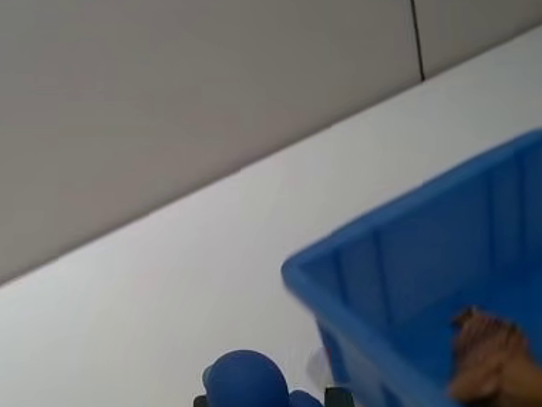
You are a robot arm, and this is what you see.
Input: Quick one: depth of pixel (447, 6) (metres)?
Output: About 0.604 metres.
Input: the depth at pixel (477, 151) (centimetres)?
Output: The depth is 45.1 centimetres.
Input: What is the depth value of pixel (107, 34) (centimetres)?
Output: 44.4 centimetres from the camera.
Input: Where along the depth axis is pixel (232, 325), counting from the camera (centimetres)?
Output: About 34.1 centimetres.
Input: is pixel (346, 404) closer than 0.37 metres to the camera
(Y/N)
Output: Y
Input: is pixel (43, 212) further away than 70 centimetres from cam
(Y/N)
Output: N
